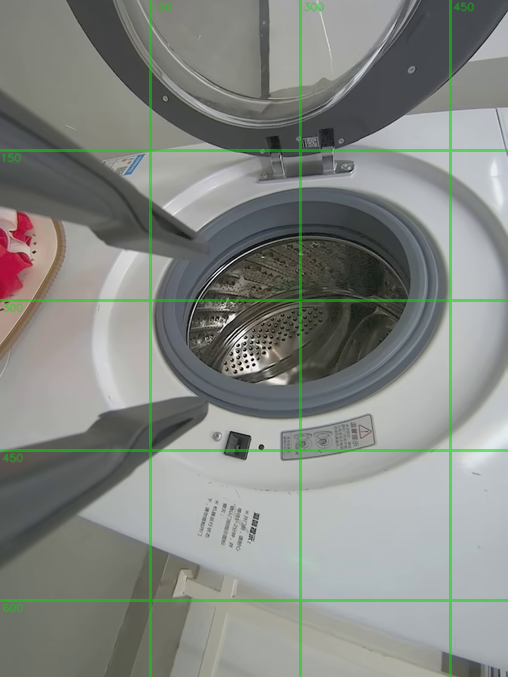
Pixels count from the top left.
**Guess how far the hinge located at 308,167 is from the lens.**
522 mm

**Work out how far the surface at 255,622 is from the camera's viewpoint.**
1024 mm

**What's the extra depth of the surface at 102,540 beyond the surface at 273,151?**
360 mm

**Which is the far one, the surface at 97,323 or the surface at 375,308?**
the surface at 375,308

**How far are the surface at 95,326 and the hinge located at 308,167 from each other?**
393 mm

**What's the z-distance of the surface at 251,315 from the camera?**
867 mm

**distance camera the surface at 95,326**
441 mm

